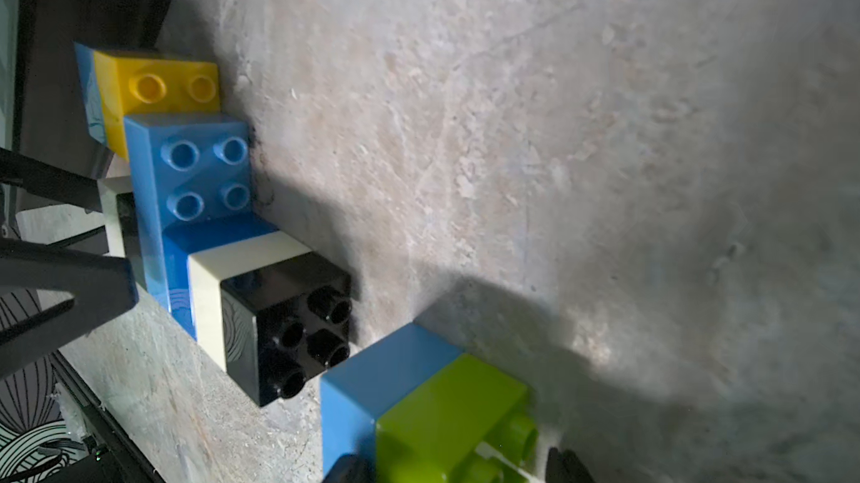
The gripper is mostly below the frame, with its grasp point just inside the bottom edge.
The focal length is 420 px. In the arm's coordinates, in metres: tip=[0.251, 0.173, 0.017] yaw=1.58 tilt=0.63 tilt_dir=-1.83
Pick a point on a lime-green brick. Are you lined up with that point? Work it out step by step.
Lime-green brick: at (440, 447)
Where the gripper would land if lowered straight down: (452, 473)
Offset right in the picture ~ 0.003 m
Offset up in the picture ~ 0.014 m
Picture right, in the arm's axes = (cos(yaw), sin(yaw)) = (cos(1.58), sin(1.58)) = (-0.009, 1.000)
Picture up, in the arm's axes = (-sin(yaw), cos(yaw)) = (-1.000, -0.009)
Move = offset right * picture right + offset up * picture up = 0.003 * (-0.009, 1.000) + 0.014 * (-1.000, -0.009) = (-0.014, 0.003) m
Target = tip + move = (0.251, 0.173) + (-0.014, 0.003) = (0.237, 0.176) m
Length of the move = sqrt((-0.014)**2 + 0.003**2) = 0.014 m
Lined up (within 0.02 m)? 0.014 < 0.02, so yes
